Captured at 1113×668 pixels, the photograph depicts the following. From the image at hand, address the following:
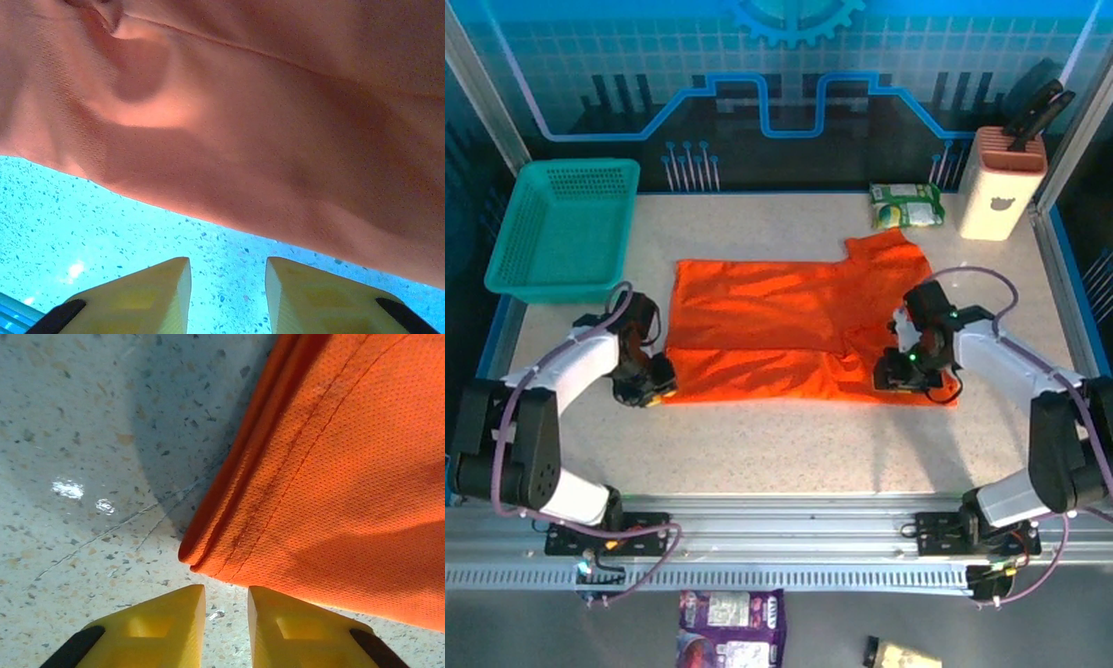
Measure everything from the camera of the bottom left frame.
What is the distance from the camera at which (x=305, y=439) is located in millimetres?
88

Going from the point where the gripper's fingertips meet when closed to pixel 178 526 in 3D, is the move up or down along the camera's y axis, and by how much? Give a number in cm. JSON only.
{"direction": "up", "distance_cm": 2.4}

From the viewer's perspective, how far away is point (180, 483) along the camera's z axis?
0.316ft

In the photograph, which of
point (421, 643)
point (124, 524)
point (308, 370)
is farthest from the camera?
point (421, 643)

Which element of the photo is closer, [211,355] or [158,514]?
[211,355]

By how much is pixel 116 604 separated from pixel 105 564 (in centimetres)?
2.2

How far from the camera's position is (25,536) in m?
0.10

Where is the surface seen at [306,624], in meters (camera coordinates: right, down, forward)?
(0.022, 0.032, 0.070)

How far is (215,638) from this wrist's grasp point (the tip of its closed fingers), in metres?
0.06

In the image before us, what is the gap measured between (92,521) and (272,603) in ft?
0.22

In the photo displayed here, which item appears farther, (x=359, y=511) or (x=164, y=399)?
(x=359, y=511)

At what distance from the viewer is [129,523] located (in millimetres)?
100

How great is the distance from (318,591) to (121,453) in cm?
9.6

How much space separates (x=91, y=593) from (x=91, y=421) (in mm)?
71

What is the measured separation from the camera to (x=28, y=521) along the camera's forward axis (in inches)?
3.68

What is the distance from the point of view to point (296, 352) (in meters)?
0.08

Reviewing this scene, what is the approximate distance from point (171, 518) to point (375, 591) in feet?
0.32

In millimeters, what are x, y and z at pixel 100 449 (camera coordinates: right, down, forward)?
(-39, -16, 87)

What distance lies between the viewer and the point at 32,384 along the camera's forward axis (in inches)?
2.97

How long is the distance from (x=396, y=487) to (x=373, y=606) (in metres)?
0.06

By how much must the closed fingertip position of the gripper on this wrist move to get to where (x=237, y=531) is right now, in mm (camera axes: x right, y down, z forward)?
(4, -23, 3)

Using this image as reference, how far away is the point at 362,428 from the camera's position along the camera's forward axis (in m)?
0.09

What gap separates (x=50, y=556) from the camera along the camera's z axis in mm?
101

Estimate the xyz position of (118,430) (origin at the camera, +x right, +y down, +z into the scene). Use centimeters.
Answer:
(-3.3, -2.2, 8.5)

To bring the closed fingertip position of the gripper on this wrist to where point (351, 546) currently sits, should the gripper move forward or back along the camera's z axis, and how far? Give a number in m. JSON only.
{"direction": "forward", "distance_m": 0.019}

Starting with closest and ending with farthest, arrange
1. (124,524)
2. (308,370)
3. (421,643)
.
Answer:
(308,370) < (124,524) < (421,643)
